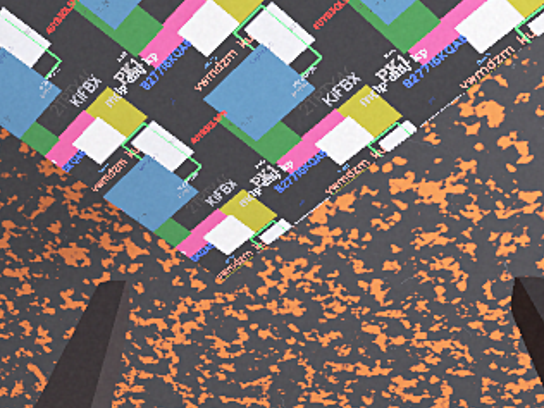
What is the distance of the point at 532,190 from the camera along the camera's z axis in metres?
0.390

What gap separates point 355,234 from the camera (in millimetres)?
417

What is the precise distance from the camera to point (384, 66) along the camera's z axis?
9.59 inches

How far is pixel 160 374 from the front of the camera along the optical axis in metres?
0.507

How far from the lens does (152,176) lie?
11.01 inches

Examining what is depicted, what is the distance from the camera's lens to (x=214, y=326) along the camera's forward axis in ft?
1.551
